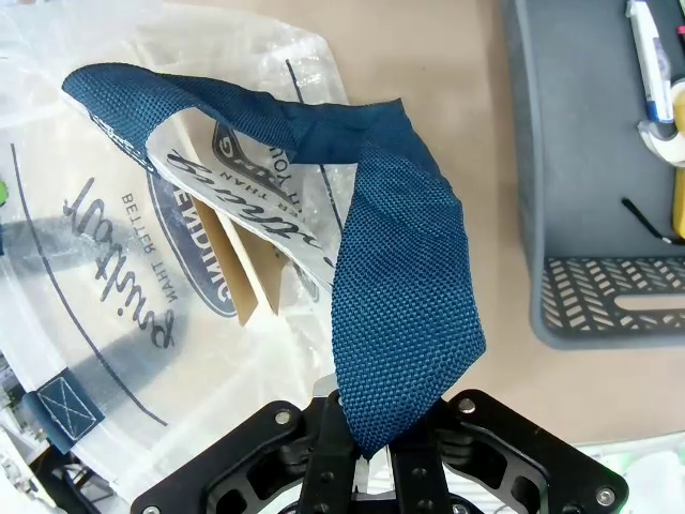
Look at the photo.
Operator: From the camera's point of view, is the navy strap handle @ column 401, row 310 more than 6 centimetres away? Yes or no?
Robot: yes
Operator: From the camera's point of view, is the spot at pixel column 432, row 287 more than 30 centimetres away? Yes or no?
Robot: no
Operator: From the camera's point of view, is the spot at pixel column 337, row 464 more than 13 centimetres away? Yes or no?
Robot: no
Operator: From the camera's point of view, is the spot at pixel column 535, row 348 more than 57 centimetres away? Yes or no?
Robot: no
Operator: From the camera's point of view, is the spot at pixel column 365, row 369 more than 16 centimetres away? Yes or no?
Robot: no
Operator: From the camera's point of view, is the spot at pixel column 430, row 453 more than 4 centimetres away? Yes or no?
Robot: yes
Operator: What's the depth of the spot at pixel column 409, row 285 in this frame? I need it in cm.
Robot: The camera is 11.3 centimetres from the spot at pixel column 409, row 285.
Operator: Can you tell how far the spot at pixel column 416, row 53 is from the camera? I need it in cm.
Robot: It's roughly 29.7 centimetres from the lens.
